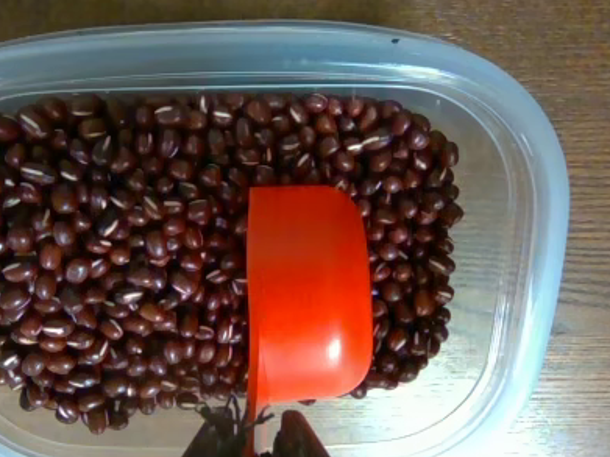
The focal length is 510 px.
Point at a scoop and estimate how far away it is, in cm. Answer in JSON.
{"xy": [306, 242], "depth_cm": 12.0}
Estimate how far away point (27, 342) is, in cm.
13.8
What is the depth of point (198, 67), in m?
0.111
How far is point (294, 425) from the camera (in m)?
0.084
